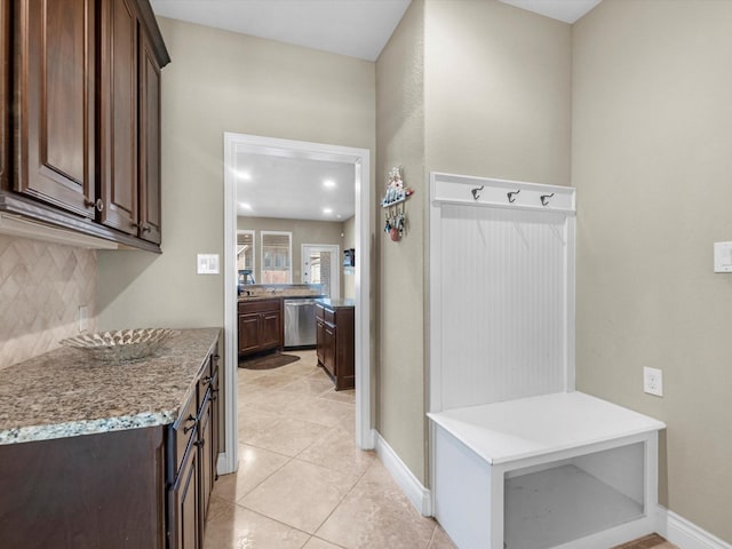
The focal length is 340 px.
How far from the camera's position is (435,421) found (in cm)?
173

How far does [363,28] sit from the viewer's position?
7.04 feet

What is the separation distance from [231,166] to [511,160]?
5.55ft

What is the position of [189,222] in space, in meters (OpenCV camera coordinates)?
(-1.08, -0.32, 2.11)

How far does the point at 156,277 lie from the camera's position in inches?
80.8

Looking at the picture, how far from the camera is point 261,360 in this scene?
5.08 meters

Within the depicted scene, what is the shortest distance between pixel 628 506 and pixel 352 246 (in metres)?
6.64

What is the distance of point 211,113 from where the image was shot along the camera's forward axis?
2143 mm

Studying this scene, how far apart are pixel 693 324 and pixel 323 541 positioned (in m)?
1.95

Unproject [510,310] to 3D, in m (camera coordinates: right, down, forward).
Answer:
(0.83, 0.21, 1.97)

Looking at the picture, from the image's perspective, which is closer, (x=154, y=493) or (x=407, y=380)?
(x=154, y=493)

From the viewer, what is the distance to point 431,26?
5.91 ft

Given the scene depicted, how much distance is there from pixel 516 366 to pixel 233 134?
7.27 ft

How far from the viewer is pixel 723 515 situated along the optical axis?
1.41 metres

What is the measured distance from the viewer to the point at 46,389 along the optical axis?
102 centimetres

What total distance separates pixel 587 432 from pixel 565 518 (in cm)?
41

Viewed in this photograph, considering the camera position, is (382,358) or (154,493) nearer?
(154,493)

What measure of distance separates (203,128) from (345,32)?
1087 millimetres

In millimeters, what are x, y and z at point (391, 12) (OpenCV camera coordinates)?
(150, -1535, 2014)

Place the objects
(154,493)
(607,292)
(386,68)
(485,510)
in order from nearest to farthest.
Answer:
(154,493)
(485,510)
(607,292)
(386,68)

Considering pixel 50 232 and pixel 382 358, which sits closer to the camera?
pixel 50 232

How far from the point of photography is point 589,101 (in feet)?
6.57

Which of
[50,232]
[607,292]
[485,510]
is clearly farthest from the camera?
[607,292]
